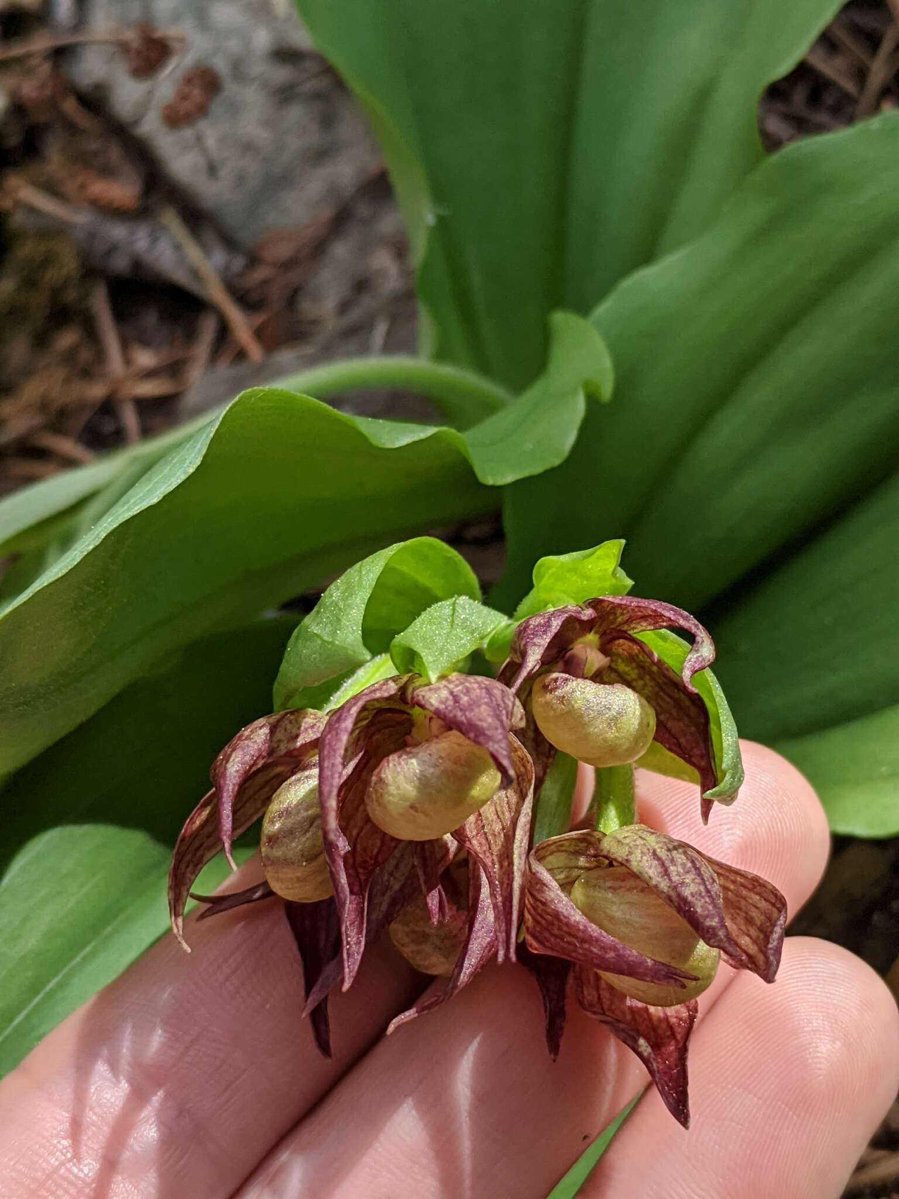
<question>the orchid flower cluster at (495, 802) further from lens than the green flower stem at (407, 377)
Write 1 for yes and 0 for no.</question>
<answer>0</answer>
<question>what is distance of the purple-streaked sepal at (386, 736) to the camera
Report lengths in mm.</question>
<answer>The camera is 116 millimetres from the purple-streaked sepal at (386, 736).</answer>
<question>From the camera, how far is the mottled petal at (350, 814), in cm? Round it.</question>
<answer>Around 12 centimetres.</answer>
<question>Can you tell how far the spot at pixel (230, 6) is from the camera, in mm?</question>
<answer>I'd estimate 255 millimetres.</answer>
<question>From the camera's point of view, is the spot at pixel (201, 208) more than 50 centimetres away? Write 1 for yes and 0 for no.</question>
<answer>0</answer>
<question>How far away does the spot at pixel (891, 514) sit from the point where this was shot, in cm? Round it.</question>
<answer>15 centimetres from the camera.</answer>
